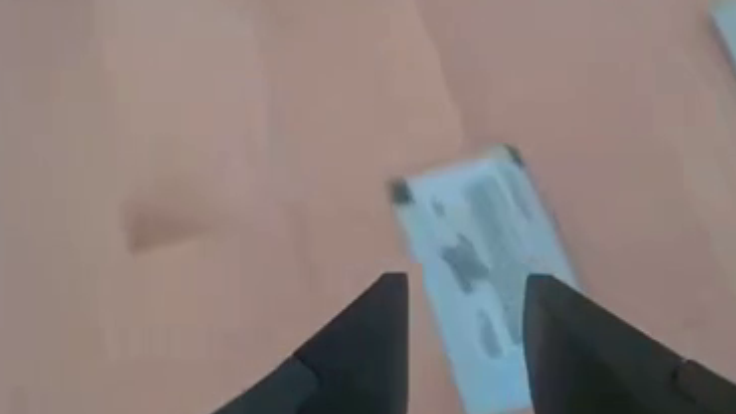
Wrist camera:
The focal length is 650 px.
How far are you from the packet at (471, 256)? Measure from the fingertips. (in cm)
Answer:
5.0 cm
